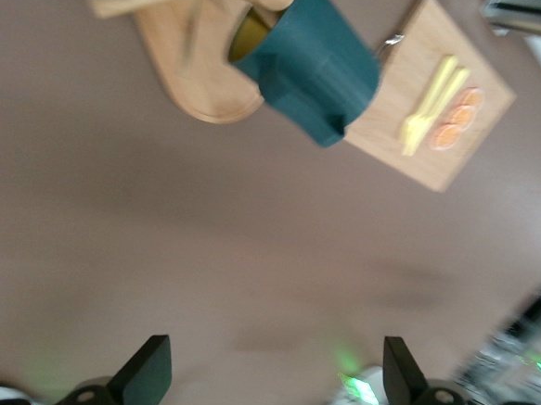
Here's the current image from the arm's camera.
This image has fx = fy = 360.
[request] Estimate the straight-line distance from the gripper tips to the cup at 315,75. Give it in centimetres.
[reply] 18.1
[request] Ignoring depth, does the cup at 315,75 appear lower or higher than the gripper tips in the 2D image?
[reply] higher
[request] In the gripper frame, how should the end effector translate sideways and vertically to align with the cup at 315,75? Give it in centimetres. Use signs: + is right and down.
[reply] 2.1, -15.4
